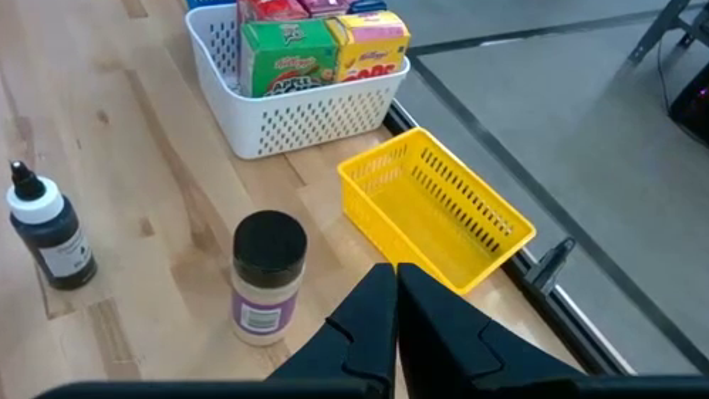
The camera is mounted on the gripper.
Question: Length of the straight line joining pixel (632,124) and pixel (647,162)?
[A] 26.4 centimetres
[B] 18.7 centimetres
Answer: [A] 26.4 centimetres

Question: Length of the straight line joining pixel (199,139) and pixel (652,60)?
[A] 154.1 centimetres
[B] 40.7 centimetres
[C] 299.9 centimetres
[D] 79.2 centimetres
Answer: [C] 299.9 centimetres

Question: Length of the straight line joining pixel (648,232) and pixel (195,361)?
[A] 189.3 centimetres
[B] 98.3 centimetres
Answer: [A] 189.3 centimetres

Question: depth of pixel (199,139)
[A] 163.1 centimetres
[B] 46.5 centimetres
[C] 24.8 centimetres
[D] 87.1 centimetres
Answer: [B] 46.5 centimetres

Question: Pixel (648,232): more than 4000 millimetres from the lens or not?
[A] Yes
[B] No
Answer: [B] No

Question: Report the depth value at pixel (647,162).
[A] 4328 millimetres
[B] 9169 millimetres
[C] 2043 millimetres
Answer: [C] 2043 millimetres

